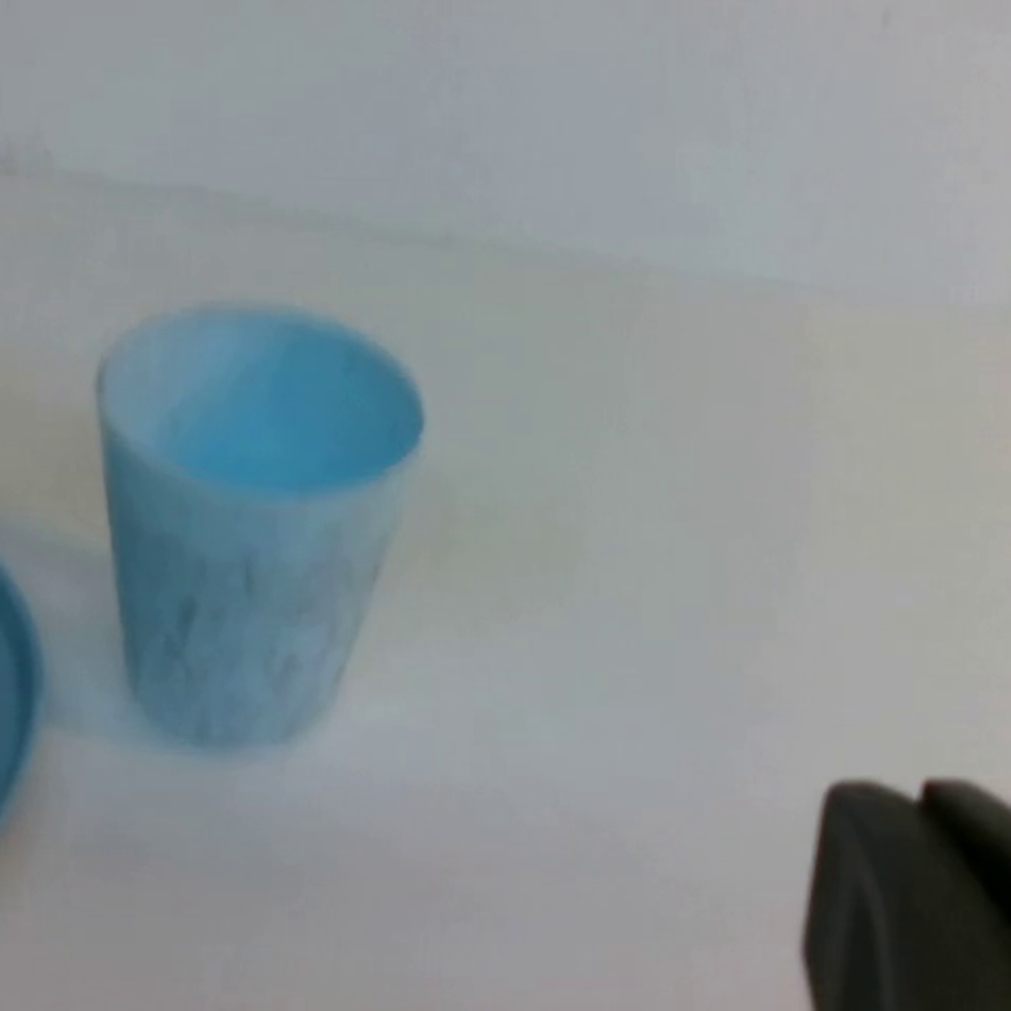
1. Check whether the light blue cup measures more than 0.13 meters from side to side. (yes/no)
no
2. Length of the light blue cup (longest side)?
0.112 meters
